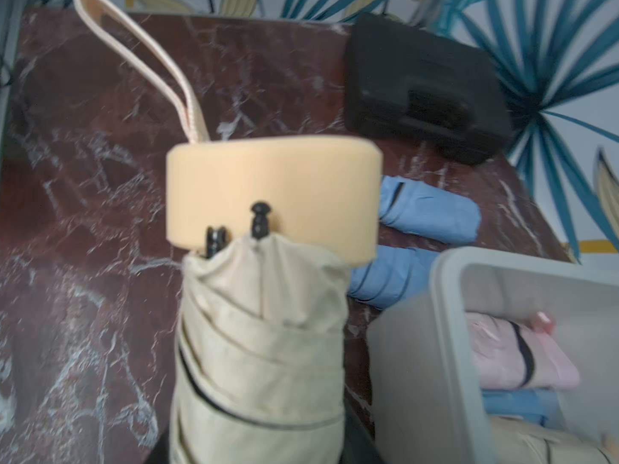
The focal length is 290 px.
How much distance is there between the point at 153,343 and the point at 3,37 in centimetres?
42.3

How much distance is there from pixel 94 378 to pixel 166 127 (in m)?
0.274

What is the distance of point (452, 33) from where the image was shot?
639 millimetres

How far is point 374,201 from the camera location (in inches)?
2.95

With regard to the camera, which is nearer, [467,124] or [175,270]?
[175,270]

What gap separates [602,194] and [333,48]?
443 mm

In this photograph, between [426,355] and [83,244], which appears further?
[83,244]

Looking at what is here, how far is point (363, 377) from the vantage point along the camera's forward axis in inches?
11.88

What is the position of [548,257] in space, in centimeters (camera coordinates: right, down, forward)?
(33.0, 3.5, 46.7)

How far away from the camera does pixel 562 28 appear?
493 mm

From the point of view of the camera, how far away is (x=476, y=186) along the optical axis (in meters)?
0.483

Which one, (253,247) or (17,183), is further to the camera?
(17,183)

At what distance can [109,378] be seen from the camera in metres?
0.224

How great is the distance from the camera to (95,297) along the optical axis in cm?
24.4

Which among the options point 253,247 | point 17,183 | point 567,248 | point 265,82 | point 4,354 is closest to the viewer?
point 253,247

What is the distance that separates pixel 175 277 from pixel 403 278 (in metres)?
0.238

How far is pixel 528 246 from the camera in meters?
0.465

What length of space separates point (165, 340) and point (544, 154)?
60.9 cm

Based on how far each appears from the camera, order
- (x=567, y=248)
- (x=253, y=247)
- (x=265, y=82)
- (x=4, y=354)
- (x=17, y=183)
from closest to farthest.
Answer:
(x=253, y=247) < (x=4, y=354) < (x=17, y=183) < (x=265, y=82) < (x=567, y=248)

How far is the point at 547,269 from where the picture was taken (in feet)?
0.759

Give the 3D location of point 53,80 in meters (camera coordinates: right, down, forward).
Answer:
(-0.324, -0.180, 0.318)

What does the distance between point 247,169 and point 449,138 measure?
0.444m

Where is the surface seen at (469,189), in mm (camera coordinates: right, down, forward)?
(232, -58, 476)
